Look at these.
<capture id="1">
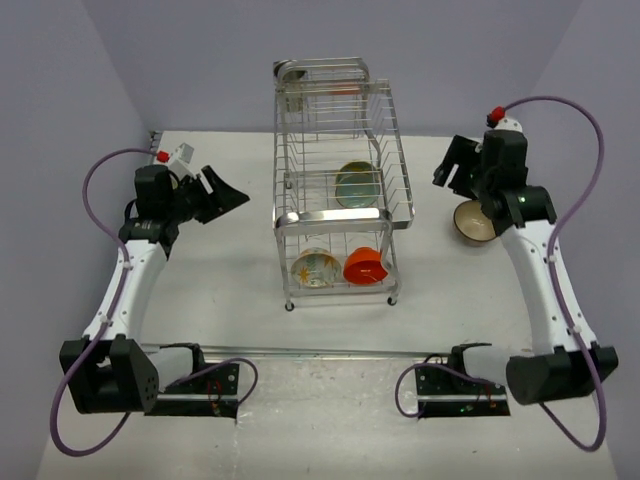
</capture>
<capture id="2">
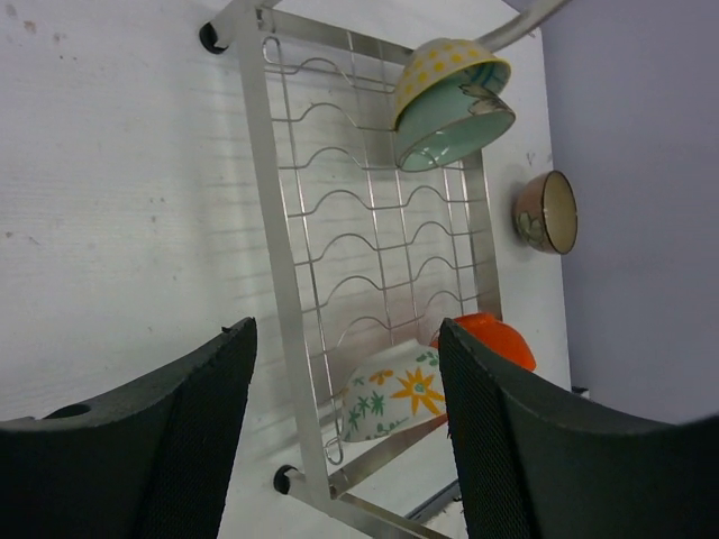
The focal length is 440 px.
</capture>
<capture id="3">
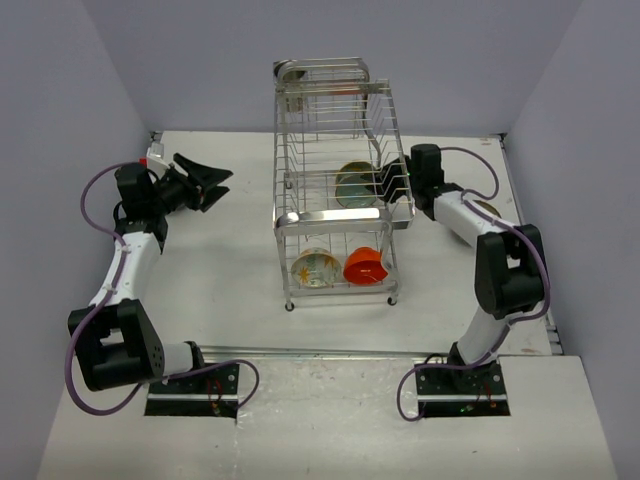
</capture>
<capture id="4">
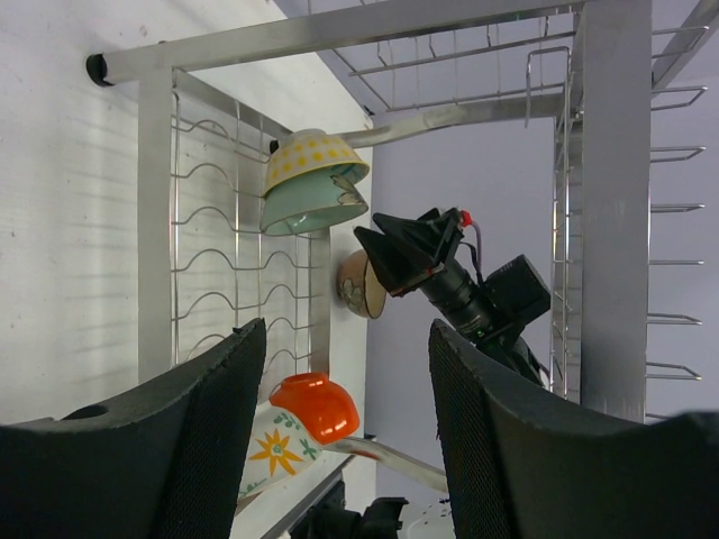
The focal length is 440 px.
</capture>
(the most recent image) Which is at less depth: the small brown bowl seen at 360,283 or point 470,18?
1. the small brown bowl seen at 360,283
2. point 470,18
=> 2. point 470,18
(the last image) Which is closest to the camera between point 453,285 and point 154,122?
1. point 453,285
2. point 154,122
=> 2. point 154,122
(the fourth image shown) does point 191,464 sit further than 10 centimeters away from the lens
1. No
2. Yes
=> 1. No
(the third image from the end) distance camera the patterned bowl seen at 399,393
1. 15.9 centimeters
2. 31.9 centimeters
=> 2. 31.9 centimeters
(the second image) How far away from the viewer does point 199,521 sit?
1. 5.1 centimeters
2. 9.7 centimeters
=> 2. 9.7 centimeters
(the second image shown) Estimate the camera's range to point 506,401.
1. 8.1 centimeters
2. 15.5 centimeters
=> 1. 8.1 centimeters
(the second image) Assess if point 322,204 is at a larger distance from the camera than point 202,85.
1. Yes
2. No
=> 1. Yes
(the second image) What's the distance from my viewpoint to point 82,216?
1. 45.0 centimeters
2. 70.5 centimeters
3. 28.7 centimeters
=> 3. 28.7 centimeters
